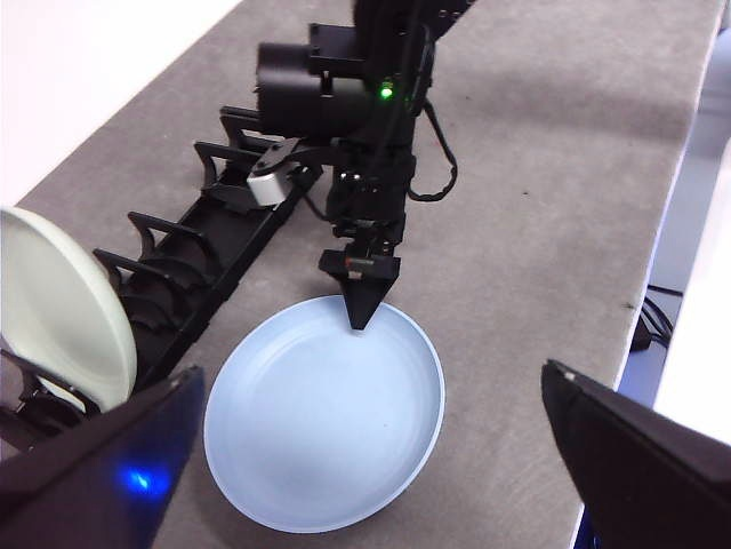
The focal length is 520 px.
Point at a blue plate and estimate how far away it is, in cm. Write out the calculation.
Pixel: (321, 429)
Endpoints: (233, 505), (415, 323)
Size in the image = sqrt((415 - 233)**2 + (505 - 323)**2) = 257 px
Physical size ~ 19.9 cm
Depth = focal length * physical size / size in the image = 520 * 19.9 / 257 = 40.3 cm
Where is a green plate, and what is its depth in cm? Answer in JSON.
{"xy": [57, 302], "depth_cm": 46.3}
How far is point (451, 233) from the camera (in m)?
0.528
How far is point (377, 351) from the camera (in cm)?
45.7
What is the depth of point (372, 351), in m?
0.458
